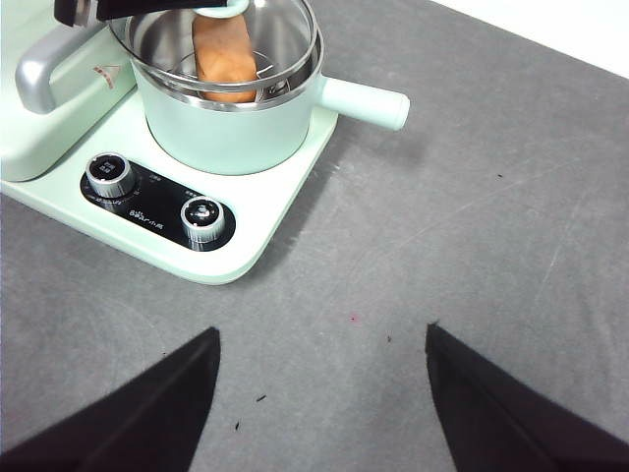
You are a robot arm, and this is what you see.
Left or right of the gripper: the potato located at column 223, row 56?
The potato located at column 223, row 56? left.
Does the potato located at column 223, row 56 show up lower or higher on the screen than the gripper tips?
In the frame, the potato located at column 223, row 56 appears higher than the gripper tips.
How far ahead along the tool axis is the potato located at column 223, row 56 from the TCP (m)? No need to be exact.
0.28 meters forward.
